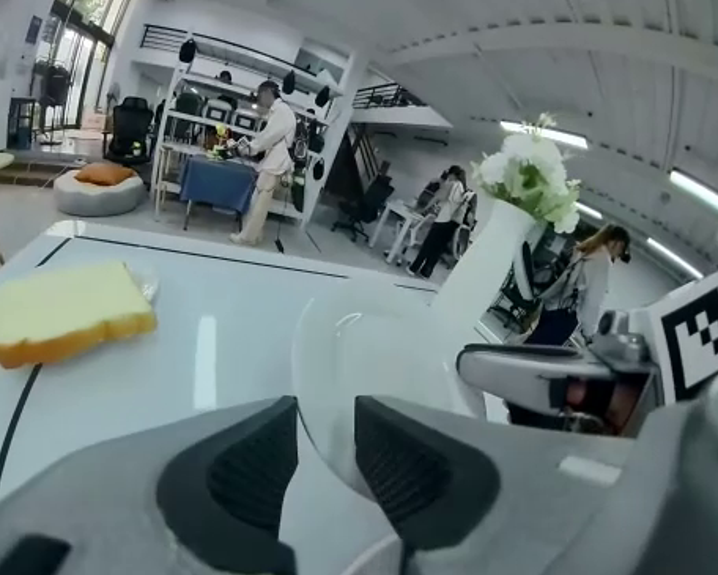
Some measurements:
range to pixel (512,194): 0.33 m
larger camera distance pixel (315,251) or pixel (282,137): Pixel (315,251)
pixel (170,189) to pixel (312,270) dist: 2.39 m
